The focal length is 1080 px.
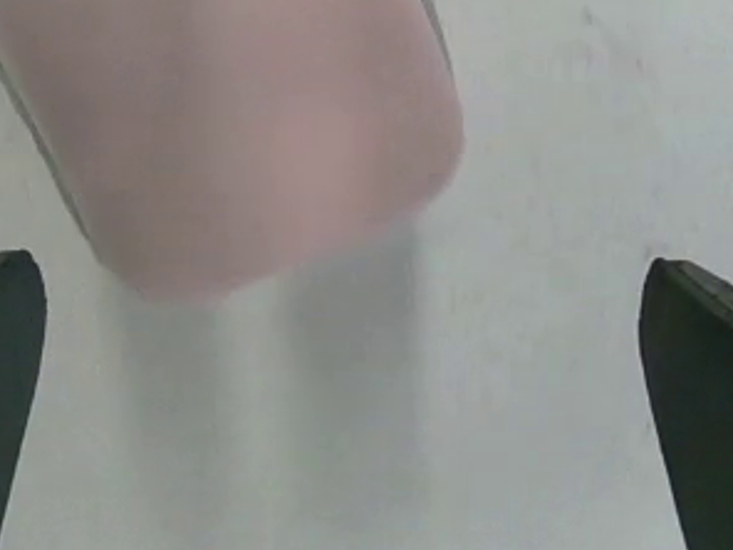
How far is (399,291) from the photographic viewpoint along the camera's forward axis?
0.259 m

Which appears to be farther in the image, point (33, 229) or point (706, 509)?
point (33, 229)

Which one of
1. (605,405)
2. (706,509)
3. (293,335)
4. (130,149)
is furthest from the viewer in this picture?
(605,405)

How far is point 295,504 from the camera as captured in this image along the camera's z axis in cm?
28.3

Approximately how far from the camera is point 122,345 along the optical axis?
0.820 feet

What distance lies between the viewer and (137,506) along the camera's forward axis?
0.272m

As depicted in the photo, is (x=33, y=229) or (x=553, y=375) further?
(x=553, y=375)

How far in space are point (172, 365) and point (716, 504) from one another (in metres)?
0.157

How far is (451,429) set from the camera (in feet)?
0.927

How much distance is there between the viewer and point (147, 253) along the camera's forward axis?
236mm

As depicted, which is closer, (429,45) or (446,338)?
(429,45)

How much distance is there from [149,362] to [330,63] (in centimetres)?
8.4

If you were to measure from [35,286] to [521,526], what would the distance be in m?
0.190

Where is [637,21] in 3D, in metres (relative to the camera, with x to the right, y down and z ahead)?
(0.061, -0.057, 0.238)

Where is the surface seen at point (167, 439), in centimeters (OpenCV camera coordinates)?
(-4.8, 3.9, 26.5)

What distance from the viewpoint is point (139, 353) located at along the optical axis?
252 millimetres

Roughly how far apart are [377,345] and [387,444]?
30 millimetres

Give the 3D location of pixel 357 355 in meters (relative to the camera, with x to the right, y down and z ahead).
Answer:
(-0.002, 0.019, 0.266)

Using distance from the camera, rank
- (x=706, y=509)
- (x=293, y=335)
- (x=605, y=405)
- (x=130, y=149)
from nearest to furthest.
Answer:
(x=706, y=509) < (x=130, y=149) < (x=293, y=335) < (x=605, y=405)

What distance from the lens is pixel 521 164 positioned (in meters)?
0.250

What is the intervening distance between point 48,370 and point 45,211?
4.0 cm

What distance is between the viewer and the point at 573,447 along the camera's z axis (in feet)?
0.967
